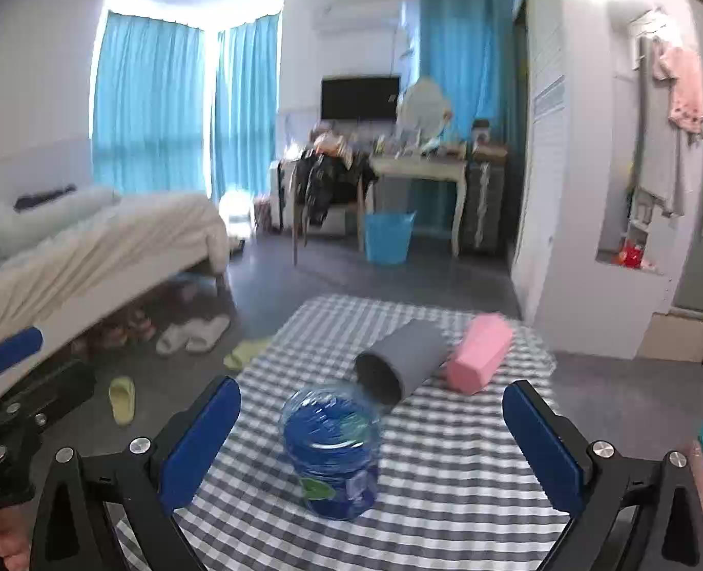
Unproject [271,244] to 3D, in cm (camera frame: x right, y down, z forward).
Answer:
(-67.1, -34.3, 258.9)

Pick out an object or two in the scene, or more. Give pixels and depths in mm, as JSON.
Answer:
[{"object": "checked tablecloth", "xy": [450, 513], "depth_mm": 210}, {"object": "grey cup", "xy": [404, 359], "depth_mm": 321}, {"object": "pink block", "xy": [478, 354], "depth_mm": 341}]

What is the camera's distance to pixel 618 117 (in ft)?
2.58

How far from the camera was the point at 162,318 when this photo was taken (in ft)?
4.90

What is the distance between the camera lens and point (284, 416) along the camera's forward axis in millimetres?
202

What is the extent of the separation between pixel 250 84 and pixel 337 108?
1.27 meters

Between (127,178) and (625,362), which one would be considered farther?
(127,178)

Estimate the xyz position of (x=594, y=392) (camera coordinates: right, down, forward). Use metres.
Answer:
(0.961, 0.430, 0.932)

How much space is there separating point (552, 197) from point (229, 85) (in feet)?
11.86

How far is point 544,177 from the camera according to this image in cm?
124.9

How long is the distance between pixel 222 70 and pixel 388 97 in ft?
7.23

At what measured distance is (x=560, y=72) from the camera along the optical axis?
85.4cm

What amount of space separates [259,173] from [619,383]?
3666 mm

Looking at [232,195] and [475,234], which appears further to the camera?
[232,195]

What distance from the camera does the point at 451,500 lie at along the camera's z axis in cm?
22.2

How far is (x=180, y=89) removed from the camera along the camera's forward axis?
2600 mm

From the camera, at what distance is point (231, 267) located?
2.16 meters
